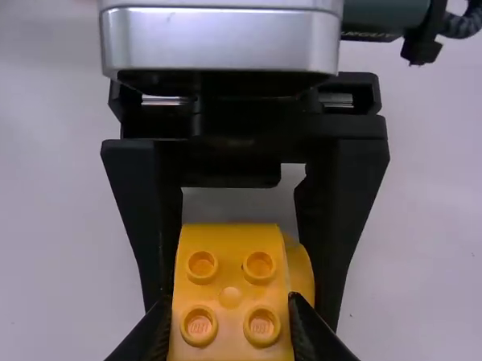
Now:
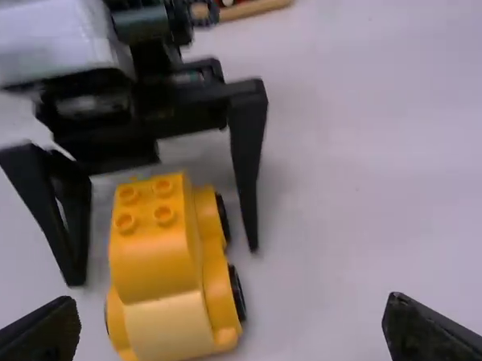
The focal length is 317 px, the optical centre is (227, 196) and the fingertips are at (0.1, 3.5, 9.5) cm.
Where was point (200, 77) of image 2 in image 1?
[349, 99]
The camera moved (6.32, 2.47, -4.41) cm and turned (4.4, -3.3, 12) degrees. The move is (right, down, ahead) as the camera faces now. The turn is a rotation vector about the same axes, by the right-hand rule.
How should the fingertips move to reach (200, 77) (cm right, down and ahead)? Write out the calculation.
In image 1: (349, 99)
Lens distortion: small
Corrected for the turn = (349, 99) rotated by (-4.4, 3.3, -12) degrees = (347, 98)
Shift in x = 347 − 200 = 147 px
Pixels from centre = 347 − 227 = 120 px
Depth = (focal length × move right − pixels from centre × move ahead) ÷ shift = (317 × 6.32 − 120 × (-4.41)) ÷ 147 = (2003.44 − (-529.2)) ÷ 147 = 2532.64 ÷ 147 = 17.2 cm
Right of the camera = (x − centre x) × depth ÷ focal length = (200 − 227) × 17.2 ÷ 317 = -1.5 cm
Down from the camera = (y − centre y) × depth ÷ focal length = (77 − 196) × 17.2 ÷ 317 = -6.5 cm
From the fingertips = (right, down, depth) − fingertips = (-1.5, -6.5, 17.2) − (0.1, 3.5, 9.5) = (-1.6, -10.0, 7.7) cm
Between the fingers? no
